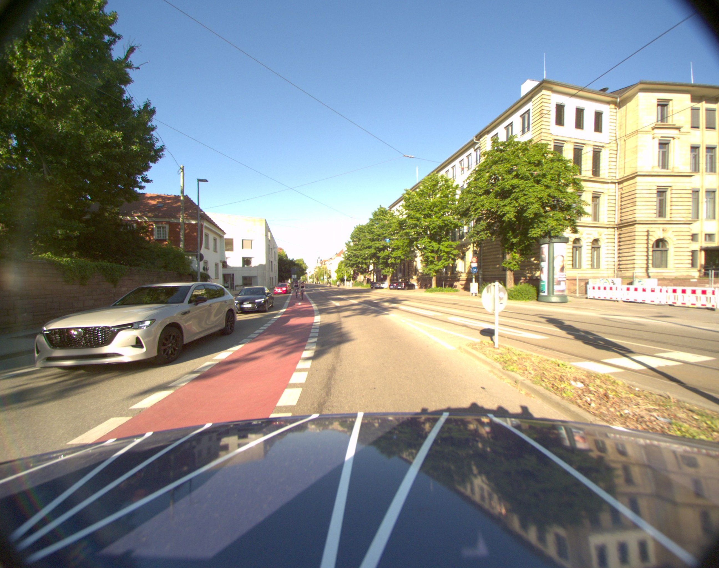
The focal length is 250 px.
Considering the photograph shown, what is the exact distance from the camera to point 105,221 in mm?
14734

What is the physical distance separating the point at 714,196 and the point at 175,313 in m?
44.3

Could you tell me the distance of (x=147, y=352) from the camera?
4.55 metres

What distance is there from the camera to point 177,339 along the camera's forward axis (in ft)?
17.9

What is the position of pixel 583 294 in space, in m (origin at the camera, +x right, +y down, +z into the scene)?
(20.07, 0.67, 22.81)

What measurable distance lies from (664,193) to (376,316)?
32631mm

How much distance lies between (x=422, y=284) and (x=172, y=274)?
37.4m

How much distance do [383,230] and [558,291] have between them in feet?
101

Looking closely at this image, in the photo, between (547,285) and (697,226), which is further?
(697,226)

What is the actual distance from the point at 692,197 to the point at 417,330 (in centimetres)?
3619

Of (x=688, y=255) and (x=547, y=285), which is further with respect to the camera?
(x=688, y=255)

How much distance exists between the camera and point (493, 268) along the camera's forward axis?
29272 mm

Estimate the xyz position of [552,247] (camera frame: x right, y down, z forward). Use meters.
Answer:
(12.77, -2.59, 16.83)

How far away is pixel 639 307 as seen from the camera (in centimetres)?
1465

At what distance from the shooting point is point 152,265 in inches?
728

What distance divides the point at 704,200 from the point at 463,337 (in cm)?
3745

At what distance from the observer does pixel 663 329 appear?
27.3ft

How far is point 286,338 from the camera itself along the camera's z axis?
25.4 feet

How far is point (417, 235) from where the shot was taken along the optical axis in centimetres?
2914

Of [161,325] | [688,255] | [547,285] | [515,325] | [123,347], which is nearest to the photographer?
[123,347]

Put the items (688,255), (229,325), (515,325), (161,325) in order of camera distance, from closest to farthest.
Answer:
1. (161,325)
2. (229,325)
3. (515,325)
4. (688,255)

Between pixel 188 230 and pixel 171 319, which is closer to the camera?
pixel 171 319

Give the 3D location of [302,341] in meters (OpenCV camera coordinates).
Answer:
(-1.68, 1.57, 7.29)
